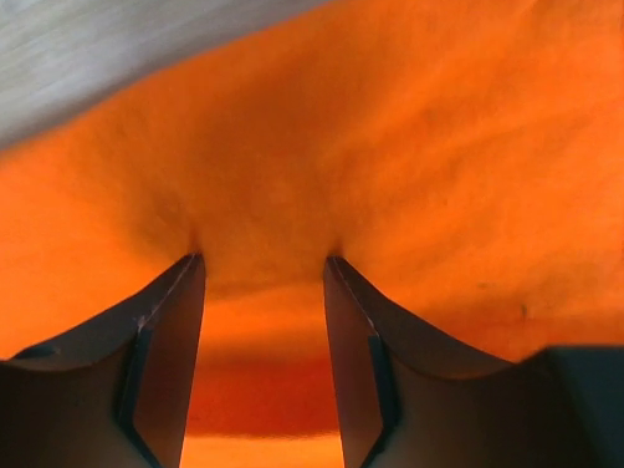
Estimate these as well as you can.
| fingers to the orange cloth at [451, 128] forward along the gripper's axis | 1.3 centimetres |
| sideways move to the orange cloth at [451, 128] | Right 4.9 centimetres |
